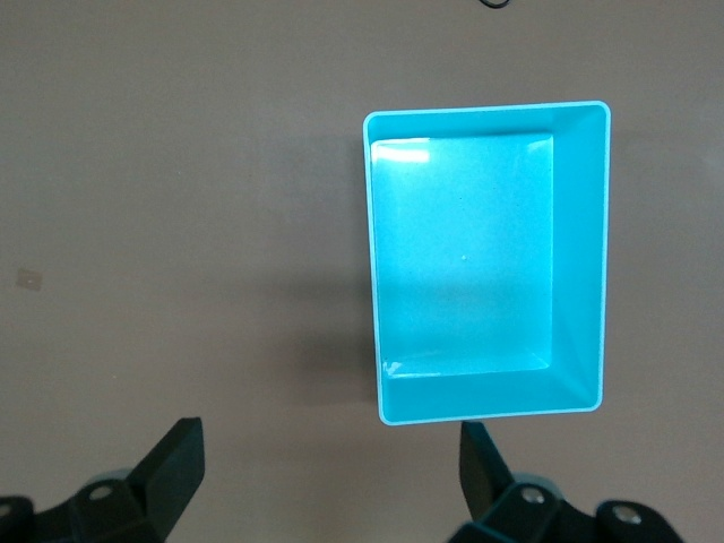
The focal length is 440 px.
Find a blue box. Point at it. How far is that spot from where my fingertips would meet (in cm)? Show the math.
Where the fingertips would meet: pixel (336, 432), depth ≈ 16.4 cm
Blue box: pixel (489, 197), depth ≈ 52.9 cm
Forward = object depth − fingertip depth = 52.9 − 16.4 = 36.5 cm
Right of the fingertips ≈ 16.1 cm
Down from the fingertips ≈ -15.2 cm
Distance = √(forward² + right² + down²) = √(36.5² + 16.1² + (-15.2)²) = 42.7 cm
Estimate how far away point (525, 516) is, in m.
0.098
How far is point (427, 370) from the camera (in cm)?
55.7
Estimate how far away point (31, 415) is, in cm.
55.2
